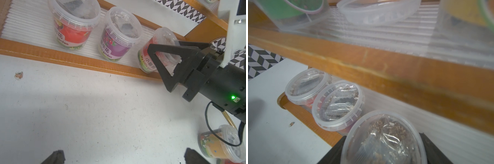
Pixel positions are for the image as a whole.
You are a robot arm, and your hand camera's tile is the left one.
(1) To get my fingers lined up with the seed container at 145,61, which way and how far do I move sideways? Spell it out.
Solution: six centimetres to the right
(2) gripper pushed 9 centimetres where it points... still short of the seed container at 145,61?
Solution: yes
